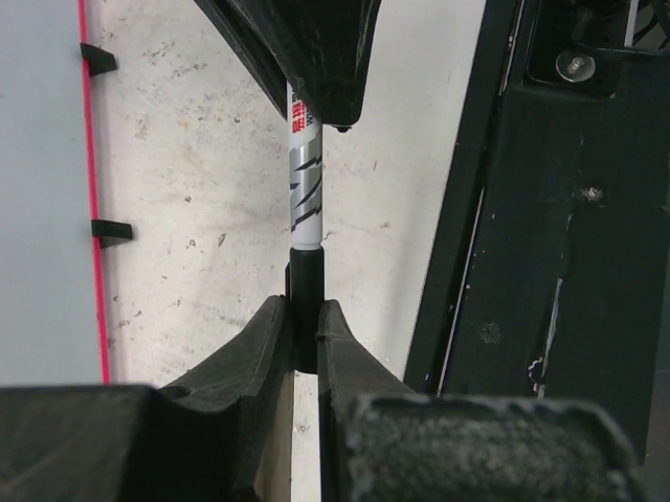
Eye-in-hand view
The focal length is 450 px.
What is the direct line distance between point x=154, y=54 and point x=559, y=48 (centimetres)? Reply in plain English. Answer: They're about 34.1 centimeters apart.
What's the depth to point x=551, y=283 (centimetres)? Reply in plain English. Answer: Depth: 32.7 centimeters.
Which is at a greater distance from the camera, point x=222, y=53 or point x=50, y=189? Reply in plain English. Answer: My answer is point x=222, y=53.
